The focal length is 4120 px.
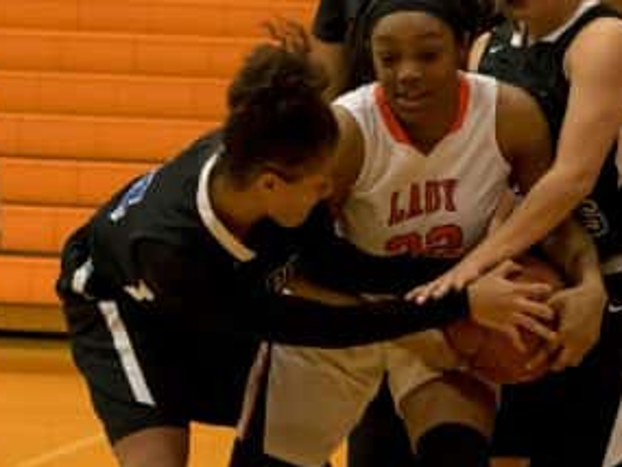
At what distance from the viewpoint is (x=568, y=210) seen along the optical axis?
6465 mm

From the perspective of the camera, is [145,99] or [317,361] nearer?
[317,361]

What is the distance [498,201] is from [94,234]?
0.69m

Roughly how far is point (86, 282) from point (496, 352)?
810 millimetres

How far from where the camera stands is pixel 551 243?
21.8 ft

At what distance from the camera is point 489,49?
7.54 metres

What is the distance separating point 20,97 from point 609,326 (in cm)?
1452

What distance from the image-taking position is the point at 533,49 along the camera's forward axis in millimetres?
6918

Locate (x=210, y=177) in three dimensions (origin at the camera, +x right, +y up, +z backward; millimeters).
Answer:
(-154, 85, -6329)

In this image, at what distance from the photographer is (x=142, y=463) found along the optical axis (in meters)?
6.62

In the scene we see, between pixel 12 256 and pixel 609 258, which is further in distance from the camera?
pixel 12 256

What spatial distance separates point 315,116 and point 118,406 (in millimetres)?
886

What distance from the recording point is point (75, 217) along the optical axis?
19.5m

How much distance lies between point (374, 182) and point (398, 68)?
8.6 inches

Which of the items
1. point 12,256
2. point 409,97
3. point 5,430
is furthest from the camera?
point 12,256

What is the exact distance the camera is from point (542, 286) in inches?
249

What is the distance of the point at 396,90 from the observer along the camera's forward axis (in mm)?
6493

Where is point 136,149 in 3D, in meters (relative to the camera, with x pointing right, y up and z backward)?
(-0.87, 0.42, -20.53)

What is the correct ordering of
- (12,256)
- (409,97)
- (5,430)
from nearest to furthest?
(409,97), (5,430), (12,256)

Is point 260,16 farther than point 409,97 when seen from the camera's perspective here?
Yes

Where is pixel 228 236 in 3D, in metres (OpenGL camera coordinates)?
(-0.13, -0.01, -6.30)

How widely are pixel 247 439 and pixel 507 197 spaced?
0.69m

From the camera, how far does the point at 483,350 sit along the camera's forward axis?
6450 mm
